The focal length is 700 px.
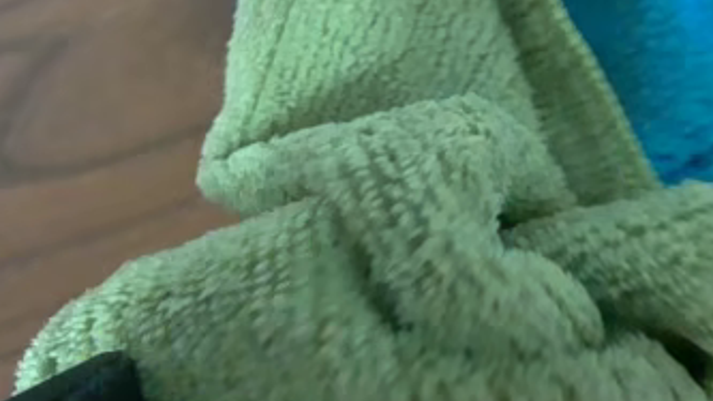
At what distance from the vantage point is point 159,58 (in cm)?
22.5

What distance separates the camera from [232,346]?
0.10 meters

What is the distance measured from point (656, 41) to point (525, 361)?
77 millimetres

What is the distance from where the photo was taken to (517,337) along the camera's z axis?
9.0 centimetres

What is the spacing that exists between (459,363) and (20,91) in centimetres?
20.3

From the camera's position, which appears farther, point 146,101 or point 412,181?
point 146,101

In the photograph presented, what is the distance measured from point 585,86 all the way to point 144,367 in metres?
0.09

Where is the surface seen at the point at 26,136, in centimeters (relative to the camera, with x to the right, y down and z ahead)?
(-10.4, -2.1, 24.1)

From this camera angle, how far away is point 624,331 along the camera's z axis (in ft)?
0.31

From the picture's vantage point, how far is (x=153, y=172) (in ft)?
0.73

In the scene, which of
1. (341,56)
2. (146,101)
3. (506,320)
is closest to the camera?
(506,320)

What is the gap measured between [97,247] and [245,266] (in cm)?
14.4

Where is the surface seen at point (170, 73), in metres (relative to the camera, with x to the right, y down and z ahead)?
(-0.056, -0.039, 0.223)

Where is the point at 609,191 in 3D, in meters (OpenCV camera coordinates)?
(0.048, -0.001, 0.127)

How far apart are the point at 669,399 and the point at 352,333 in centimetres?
4.4

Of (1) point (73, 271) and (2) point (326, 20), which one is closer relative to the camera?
(2) point (326, 20)

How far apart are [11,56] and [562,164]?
19.6 cm

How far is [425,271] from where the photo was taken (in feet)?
0.30

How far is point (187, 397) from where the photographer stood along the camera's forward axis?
0.10 meters

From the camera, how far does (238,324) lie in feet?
0.31

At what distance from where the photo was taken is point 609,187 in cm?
12.7

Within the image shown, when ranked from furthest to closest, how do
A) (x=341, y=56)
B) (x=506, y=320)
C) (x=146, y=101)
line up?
(x=146, y=101) → (x=341, y=56) → (x=506, y=320)

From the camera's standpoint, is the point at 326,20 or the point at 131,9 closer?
the point at 326,20
